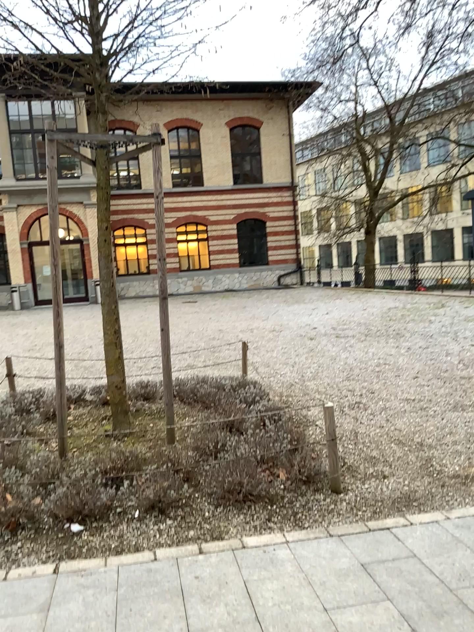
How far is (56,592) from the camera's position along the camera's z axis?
2.47 meters

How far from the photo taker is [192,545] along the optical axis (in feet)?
9.48

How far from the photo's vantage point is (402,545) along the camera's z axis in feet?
9.07

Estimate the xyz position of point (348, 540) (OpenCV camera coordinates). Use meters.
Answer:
(0.61, 1.26, 2.85)

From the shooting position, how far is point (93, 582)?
8.36 feet

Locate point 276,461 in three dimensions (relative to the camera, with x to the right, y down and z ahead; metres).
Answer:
(0.29, 1.09, 3.74)

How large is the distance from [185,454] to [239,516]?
2.43 feet

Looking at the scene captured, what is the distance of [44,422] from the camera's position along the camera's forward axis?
14.5ft

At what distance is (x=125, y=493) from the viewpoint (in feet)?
10.9

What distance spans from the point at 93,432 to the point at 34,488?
0.92 meters

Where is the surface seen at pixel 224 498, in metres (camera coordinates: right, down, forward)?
(-0.07, 1.24, 3.43)

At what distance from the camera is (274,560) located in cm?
268

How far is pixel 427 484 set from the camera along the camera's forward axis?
11.5 ft

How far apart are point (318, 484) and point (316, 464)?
0.17 m

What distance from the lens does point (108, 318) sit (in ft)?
14.5
